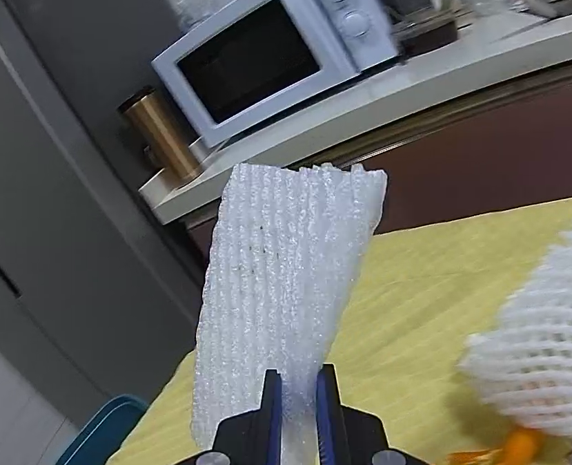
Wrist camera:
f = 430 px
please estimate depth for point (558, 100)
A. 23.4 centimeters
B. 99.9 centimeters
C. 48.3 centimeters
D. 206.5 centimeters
C
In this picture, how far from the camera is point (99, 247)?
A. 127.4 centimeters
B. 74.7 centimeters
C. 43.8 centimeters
B
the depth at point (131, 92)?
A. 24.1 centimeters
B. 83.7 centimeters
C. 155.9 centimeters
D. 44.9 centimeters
B
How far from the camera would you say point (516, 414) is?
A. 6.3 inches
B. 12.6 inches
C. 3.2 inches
A
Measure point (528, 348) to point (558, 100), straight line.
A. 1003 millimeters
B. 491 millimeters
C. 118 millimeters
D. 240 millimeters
B
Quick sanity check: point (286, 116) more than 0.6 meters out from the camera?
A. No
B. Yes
B
